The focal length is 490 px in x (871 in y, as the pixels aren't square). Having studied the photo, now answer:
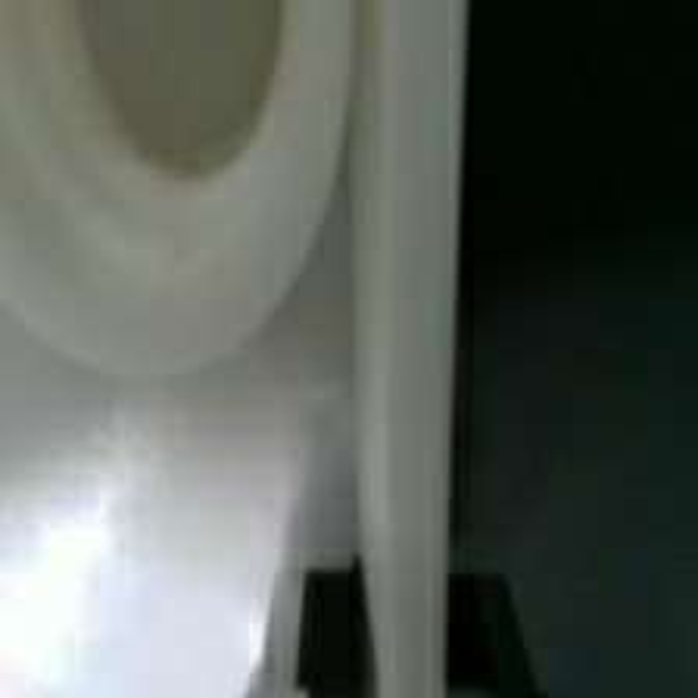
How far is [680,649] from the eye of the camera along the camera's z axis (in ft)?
0.37

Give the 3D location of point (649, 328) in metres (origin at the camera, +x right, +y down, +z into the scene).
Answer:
(0.054, -0.002, 0.090)

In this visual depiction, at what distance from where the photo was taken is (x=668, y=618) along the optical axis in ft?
0.36

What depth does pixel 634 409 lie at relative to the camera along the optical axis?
0.308ft

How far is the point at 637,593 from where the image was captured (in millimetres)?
106

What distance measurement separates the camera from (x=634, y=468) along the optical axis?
0.10 meters

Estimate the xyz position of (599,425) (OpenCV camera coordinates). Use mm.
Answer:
(47, 9, 94)

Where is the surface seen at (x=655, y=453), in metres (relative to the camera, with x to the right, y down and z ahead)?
(0.059, 0.012, 0.097)

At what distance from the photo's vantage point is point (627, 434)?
0.10 m

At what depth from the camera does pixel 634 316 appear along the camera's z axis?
0.292 feet

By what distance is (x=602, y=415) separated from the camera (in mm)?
93

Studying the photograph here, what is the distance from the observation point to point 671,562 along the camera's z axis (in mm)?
104
